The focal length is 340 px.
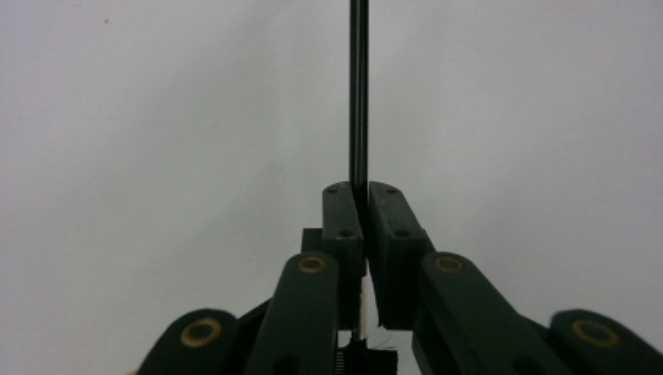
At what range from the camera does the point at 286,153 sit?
16.3 centimetres

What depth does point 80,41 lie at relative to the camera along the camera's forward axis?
177 millimetres

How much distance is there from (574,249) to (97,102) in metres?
0.239

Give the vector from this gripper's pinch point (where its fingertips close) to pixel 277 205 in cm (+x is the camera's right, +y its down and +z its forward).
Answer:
(-3.5, 0.1, 4.5)

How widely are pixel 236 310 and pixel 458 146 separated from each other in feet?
0.418

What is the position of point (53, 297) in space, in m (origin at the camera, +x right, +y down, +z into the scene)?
(-0.128, 0.051, 0.155)

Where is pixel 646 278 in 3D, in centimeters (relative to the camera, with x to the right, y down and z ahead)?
(13.9, 4.0, 14.8)

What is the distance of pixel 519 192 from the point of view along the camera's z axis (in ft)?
0.513

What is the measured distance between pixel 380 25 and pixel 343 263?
140 millimetres

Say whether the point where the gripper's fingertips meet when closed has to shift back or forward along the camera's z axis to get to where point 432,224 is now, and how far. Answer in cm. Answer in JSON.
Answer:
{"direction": "forward", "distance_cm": 4.2}

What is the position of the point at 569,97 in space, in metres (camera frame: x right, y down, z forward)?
(0.115, -0.044, 0.163)

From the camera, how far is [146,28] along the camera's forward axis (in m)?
0.177

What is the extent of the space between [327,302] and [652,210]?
174 millimetres

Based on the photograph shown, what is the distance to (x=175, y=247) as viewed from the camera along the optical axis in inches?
6.18

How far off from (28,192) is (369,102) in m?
0.172

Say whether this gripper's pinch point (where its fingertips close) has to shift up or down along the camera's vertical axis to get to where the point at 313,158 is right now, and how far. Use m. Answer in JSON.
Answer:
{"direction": "up", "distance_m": 0.021}

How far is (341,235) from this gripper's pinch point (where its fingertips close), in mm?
36

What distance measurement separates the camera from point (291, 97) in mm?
167

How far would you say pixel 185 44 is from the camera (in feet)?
0.572

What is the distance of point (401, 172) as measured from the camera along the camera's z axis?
0.160m

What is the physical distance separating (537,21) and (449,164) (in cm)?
8.8

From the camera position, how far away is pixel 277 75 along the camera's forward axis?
170mm
